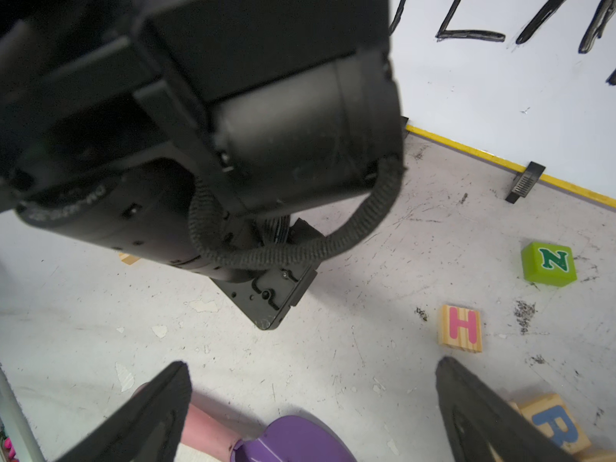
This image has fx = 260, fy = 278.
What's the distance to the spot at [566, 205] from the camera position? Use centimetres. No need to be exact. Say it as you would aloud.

twenty-six centimetres

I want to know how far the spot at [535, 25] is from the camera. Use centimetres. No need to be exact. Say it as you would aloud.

twenty-four centimetres

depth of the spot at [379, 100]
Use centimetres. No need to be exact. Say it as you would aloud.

six centimetres

